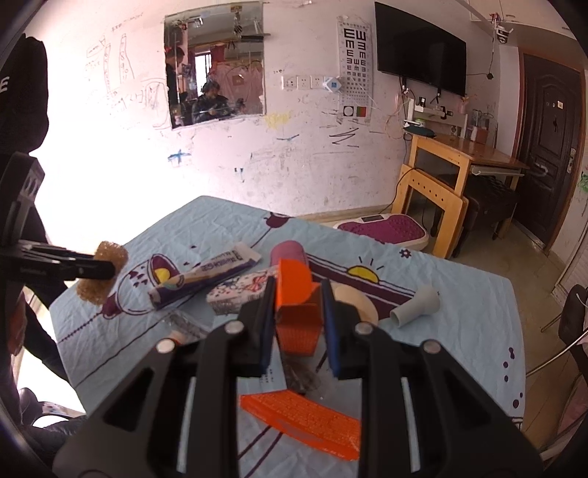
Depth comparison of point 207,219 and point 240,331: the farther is point 207,219.
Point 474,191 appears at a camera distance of 1161mm.
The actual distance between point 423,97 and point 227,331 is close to 1794mm.
